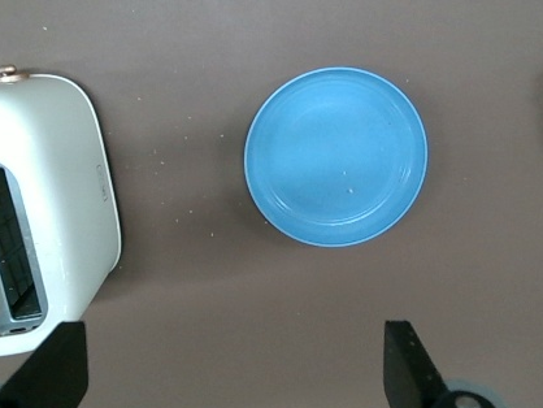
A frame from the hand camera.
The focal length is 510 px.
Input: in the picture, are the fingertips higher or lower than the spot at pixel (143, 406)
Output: In the picture, the fingertips appear higher than the spot at pixel (143, 406).
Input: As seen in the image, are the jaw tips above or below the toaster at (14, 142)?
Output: The jaw tips appear below the toaster at (14, 142) in the image.
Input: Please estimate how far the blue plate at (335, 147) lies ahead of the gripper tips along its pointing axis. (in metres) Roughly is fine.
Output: 0.39 metres forward.
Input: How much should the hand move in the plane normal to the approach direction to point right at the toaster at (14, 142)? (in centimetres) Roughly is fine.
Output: You'd move 19 centimetres left and 4 centimetres up.
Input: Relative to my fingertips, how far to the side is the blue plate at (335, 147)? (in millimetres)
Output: Around 83 millimetres right.
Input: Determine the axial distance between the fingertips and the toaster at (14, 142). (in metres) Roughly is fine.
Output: 0.22 metres or so.
